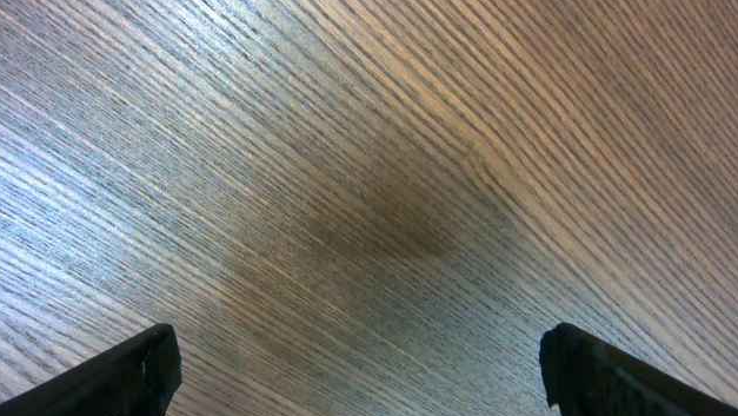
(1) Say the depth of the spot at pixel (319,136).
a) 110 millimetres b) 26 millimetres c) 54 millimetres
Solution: a
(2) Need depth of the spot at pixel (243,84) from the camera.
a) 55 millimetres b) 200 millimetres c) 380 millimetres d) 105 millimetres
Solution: d
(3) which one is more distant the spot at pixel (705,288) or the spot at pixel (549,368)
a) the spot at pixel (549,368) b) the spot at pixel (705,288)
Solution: b
